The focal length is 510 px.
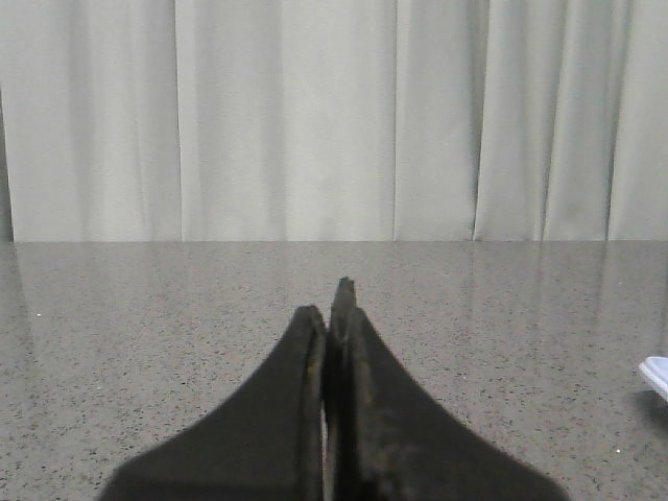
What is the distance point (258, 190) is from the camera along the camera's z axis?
29.37 inches

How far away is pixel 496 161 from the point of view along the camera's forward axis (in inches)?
28.90

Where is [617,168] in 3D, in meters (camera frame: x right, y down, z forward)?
(0.410, -0.085, 0.750)

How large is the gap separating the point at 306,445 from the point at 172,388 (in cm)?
31.7

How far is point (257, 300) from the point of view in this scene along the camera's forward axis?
1.732 feet

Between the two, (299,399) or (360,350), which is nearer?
(299,399)

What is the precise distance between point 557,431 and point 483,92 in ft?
1.712

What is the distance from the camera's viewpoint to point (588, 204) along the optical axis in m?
0.760

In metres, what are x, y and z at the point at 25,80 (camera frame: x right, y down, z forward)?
(-0.421, -0.199, 0.703)

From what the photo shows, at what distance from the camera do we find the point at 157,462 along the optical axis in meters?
0.058

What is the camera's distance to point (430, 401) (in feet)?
0.267

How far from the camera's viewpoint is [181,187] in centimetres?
74.3

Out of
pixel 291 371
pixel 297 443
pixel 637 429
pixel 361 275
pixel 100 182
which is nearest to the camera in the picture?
pixel 297 443

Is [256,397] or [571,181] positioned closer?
[256,397]

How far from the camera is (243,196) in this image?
0.749 m

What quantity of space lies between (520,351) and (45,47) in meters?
0.695

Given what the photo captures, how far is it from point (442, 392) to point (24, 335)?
35.6 centimetres

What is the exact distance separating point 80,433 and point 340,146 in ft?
1.675

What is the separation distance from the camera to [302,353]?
0.096 metres

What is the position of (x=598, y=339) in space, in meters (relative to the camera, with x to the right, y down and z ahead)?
(0.219, 0.093, 0.428)

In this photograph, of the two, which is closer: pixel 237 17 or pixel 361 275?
pixel 361 275

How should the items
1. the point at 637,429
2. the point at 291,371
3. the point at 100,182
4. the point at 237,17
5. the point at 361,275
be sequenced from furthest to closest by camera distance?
1. the point at 100,182
2. the point at 237,17
3. the point at 361,275
4. the point at 637,429
5. the point at 291,371

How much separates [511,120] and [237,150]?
389 millimetres
